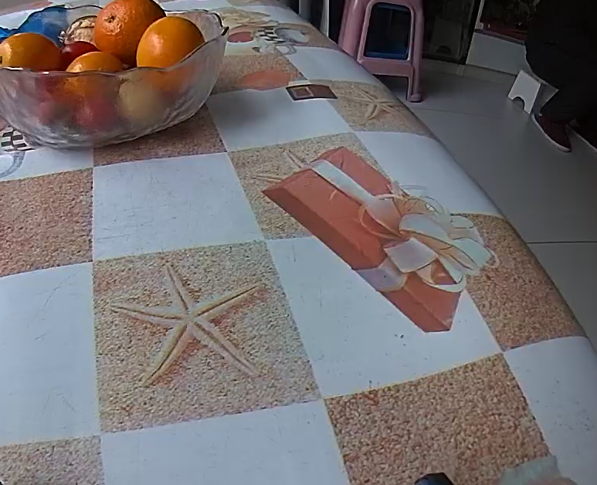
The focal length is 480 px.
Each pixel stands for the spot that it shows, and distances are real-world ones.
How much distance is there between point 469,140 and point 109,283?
65.45 inches

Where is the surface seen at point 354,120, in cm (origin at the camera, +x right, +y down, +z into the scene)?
(3.1, -6.7, 25.1)

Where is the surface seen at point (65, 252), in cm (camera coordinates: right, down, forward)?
(-8.4, 0.1, 15.8)

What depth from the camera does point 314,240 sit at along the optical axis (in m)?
0.178

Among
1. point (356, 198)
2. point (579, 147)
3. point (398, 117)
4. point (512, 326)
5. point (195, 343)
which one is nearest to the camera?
point (195, 343)

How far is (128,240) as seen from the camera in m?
0.166

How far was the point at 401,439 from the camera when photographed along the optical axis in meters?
0.122

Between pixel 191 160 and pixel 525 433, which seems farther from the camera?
pixel 191 160

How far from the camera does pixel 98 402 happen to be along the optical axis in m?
0.116

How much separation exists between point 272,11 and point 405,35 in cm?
141.4

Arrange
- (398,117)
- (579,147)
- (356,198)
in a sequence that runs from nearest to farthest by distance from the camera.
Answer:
(356,198) < (398,117) < (579,147)

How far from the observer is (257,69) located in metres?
0.297

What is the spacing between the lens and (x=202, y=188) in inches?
7.72

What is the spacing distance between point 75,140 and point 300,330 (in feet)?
0.457

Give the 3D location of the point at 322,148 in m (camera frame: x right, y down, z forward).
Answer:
(0.012, -0.045, 0.227)

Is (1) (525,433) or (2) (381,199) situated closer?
(1) (525,433)

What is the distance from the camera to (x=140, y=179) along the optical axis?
0.646 feet

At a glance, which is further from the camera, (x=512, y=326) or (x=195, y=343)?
(x=512, y=326)

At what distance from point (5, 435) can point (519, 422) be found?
0.501ft

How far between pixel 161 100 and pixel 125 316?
10.7cm

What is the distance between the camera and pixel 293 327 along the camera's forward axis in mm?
146

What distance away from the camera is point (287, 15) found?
1.363ft

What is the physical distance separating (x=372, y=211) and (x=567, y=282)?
1172mm
